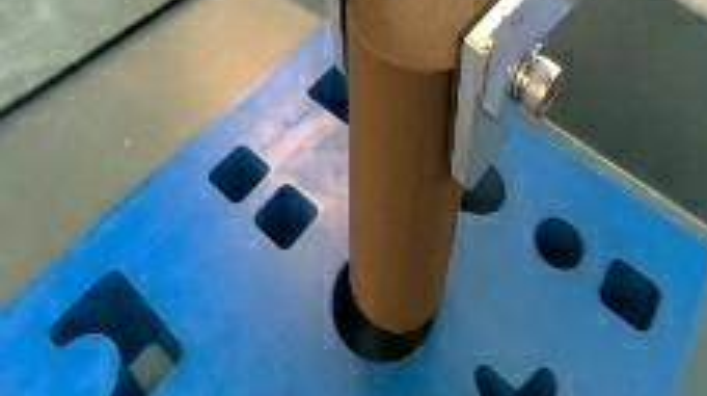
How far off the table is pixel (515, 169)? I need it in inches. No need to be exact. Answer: About 2 inches
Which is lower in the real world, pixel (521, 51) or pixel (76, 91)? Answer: Pixel (76, 91)
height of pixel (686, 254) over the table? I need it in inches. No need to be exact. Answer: About 2 inches
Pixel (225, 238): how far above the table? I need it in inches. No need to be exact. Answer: About 2 inches
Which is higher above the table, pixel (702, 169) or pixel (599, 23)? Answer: Pixel (599, 23)
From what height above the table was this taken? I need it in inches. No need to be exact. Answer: About 9 inches
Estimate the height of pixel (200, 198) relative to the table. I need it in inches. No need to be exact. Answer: About 2 inches
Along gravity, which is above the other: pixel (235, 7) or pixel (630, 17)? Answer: Pixel (630, 17)
